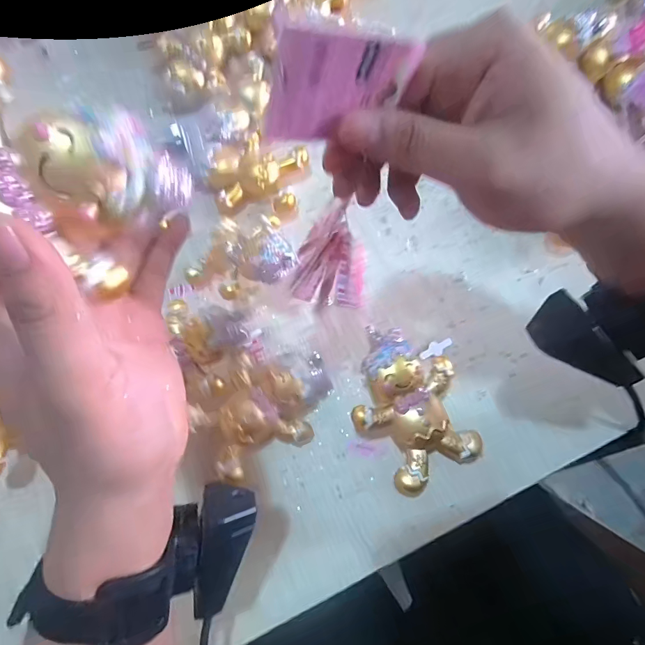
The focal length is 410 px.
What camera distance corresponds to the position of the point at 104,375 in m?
0.14

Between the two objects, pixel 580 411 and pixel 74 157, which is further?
pixel 580 411

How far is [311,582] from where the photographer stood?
11.63 inches

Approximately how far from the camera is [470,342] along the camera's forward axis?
0.35m

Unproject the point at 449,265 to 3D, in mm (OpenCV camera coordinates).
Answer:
(119, -53, 380)

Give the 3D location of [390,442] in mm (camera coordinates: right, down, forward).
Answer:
(55, 97, 328)

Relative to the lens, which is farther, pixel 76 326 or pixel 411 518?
pixel 411 518

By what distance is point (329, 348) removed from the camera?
0.36 m

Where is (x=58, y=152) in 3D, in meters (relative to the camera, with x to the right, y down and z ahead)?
(-0.086, -0.055, 0.132)

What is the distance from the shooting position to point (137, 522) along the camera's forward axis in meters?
0.18

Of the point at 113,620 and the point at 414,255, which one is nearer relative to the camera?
the point at 113,620

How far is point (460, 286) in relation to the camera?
372 millimetres

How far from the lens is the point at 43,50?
19.37 inches

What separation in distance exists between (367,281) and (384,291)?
18 mm

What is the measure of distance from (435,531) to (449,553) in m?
0.18

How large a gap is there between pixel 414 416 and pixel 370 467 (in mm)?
59

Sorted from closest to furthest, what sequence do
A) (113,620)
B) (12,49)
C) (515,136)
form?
(515,136) → (113,620) → (12,49)

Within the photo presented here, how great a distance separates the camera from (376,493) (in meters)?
0.32

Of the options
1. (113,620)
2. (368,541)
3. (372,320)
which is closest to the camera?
(113,620)

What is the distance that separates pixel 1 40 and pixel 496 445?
0.72 metres

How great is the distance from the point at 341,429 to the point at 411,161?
226 millimetres

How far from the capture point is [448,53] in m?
0.16

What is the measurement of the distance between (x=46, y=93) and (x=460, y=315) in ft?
1.77
